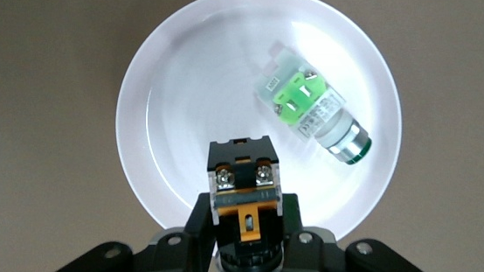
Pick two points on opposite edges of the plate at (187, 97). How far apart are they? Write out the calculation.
True span ≈ 18.2 cm
Edge pixels: (118, 101), (400, 119)
Apparent span = √((400 − 118)² + (119 − 101)²) = 283 px
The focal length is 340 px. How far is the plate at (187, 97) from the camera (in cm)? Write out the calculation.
Distance from the camera = focal length × true span ÷ apparent span = 340 × 18.2 ÷ 283 = 21.9 cm
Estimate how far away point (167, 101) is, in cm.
22.8
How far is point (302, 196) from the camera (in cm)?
24.0
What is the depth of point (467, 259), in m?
0.25
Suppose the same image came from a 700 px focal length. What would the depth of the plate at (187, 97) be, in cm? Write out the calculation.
Distance from the camera = focal length × true span ÷ apparent span = 700 × 18.2 ÷ 283 = 45.0 cm
